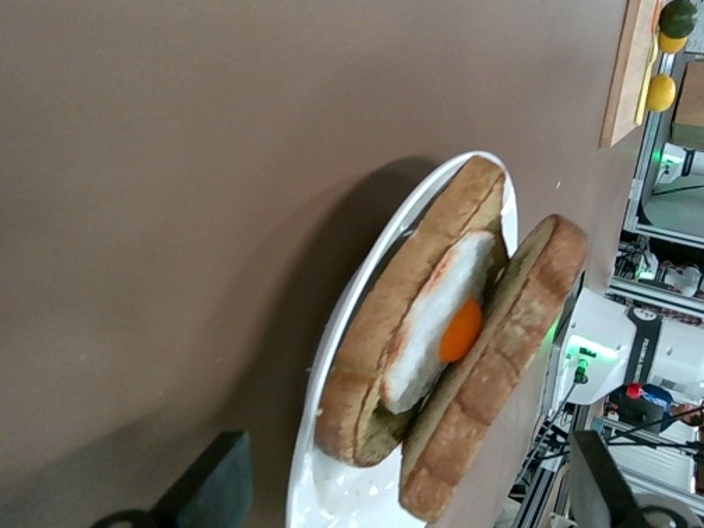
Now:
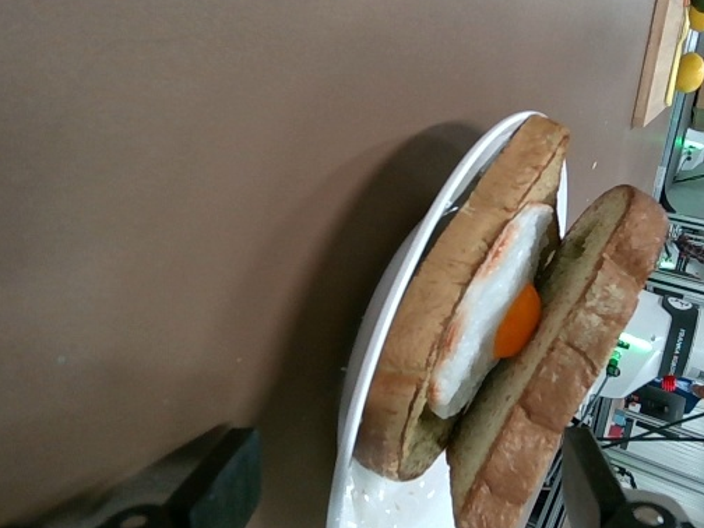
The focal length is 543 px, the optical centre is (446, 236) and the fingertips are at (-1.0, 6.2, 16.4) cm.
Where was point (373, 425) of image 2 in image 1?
[331, 417]
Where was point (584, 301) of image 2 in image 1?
[510, 314]
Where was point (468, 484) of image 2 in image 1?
[411, 467]
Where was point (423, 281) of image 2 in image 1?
[377, 296]
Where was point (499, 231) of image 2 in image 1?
[442, 254]
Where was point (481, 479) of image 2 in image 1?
[421, 463]
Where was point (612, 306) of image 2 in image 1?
[534, 319]
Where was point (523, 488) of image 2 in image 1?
[456, 470]
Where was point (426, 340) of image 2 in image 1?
[378, 345]
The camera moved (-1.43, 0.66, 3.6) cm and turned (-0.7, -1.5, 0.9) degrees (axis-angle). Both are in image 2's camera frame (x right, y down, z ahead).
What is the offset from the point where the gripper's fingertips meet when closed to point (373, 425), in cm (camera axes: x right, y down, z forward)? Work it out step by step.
In image 1: (331, 417)
Lens distortion: small
Corrected for the turn = (331, 417) rotated by (0.7, 1.5, -0.9) degrees = (349, 410)
Shift in x = 349 - 373 = -24 px
Pixels from centre = 349 - 446 = -97 px
Depth = (focal length * move right - pixels from centre * move ahead) / shift = (543 * (-1.43) - (-97) * 3.6) / (-24) = (-776.49 - (-349.2)) / (-24) = -427.29 / (-24) = 17.8 cm
Right of the camera = (x - centre x) * depth / focal length = (373 - 446) * 17.8 / 543 = -2.4 cm
Down from the camera = (y - centre y) * depth / focal length = (425 - 236) * 17.8 / 543 = 6.2 cm
From the fingertips = (right, down, depth) - fingertips = (-2.4, 6.2, 17.8) - (-1.0, 6.2, 16.4) = (-1.4, 0.0, 1.4) cm
Between the fingers? maybe
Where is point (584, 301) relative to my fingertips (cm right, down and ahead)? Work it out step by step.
In image 1: (510, 314)
Lens distortion: small
Corrected for the turn = (510, 314) rotated by (0.7, 1.5, -0.9) degrees = (526, 306)
Shift in x = 526 - 584 = -58 px
Pixels from centre = 526 - 446 = 80 px
Depth = (focal length * move right - pixels from centre * move ahead) / shift = (543 * (-1.43) - 80 * 3.6) / (-58) = (-776.49 - 288) / (-58) = -1064.49 / (-58) = 18.4 cm
Right of the camera = (x - centre x) * depth / focal length = (584 - 446) * 18.4 / 543 = 4.7 cm
Down from the camera = (y - centre y) * depth / focal length = (301 - 236) * 18.4 / 543 = 2.2 cm
From the fingertips = (right, down, depth) - fingertips = (4.7, 2.2, 18.4) - (-1.0, 6.2, 16.4) = (5.7, -4.0, 2.0) cm
Between the fingers? no
